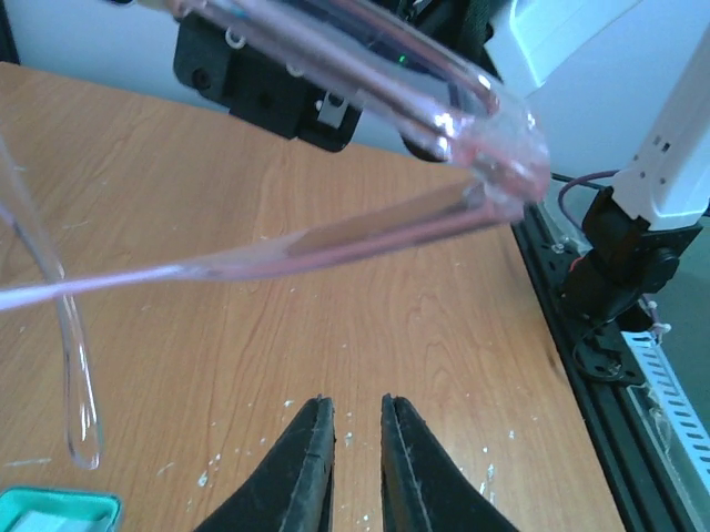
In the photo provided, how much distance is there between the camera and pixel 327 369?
365 millimetres

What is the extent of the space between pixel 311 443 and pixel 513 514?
31.5 centimetres

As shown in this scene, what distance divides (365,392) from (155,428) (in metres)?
0.159

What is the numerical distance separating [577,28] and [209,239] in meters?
0.349

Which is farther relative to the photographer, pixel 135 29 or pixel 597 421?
pixel 135 29

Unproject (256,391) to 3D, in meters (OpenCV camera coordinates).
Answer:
(-0.073, 0.096, 0.335)

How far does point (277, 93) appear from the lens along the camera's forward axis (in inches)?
6.36

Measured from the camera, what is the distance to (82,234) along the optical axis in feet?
1.308

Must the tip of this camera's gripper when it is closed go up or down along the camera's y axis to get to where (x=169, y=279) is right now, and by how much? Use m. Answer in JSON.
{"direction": "up", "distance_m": 0.024}

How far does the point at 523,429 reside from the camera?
37.0cm

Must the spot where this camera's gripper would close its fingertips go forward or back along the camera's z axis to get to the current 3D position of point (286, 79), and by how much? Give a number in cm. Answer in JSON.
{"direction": "forward", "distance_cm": 6.3}

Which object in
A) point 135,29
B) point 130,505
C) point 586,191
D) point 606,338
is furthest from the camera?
point 586,191

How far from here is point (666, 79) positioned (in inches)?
24.56

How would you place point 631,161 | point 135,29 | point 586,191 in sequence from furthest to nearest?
point 586,191 → point 135,29 → point 631,161

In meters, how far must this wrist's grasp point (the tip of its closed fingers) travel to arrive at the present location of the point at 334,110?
0.117

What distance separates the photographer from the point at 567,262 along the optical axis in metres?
0.542

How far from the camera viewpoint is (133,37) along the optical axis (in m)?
0.586

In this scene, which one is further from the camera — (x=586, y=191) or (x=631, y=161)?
(x=586, y=191)

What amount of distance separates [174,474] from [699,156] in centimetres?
43.7

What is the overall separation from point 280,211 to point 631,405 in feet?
1.347

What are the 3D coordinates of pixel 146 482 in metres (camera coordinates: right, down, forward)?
(-0.130, 0.137, 0.274)

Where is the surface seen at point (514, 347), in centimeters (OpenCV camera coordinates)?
(16.4, 8.1, 43.5)

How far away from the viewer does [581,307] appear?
0.462m

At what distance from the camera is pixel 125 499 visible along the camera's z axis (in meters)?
0.265

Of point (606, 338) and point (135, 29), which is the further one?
point (135, 29)

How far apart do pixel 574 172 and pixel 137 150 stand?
0.663m

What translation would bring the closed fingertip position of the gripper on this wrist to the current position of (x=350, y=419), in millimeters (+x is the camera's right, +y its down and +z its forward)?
(-2, 84, 244)
